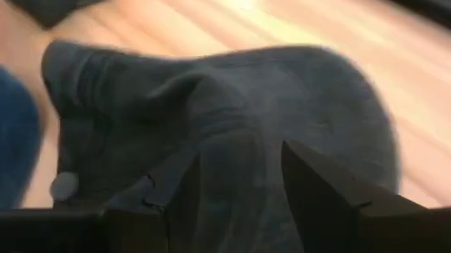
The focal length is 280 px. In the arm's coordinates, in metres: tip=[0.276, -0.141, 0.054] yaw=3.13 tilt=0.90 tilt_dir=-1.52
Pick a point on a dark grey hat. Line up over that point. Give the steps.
Dark grey hat: at (238, 161)
Spot straight below the gripper: (245, 187)
Gap right in the picture: about -0.004 m
Gap up in the picture: about 0.014 m
Picture right, in the arm's axes = (cos(yaw), sin(yaw)) = (cos(3.13), sin(3.13)) = (-1.000, 0.012)
Picture up, in the arm's axes = (-sin(yaw), cos(yaw)) = (-0.012, -1.000)
Move = gap right * picture right + gap up * picture up = -0.004 * (-1.000, 0.012) + 0.014 * (-0.012, -1.000) = (0.004, -0.014) m
Target = tip + move = (0.276, -0.141) + (0.004, -0.014) = (0.280, -0.155) m
Length of the move = sqrt(0.004^2 + (-0.014)^2) = 0.015 m
Lined up already (within 0.02 m)? 0.015 < 0.02, so yes
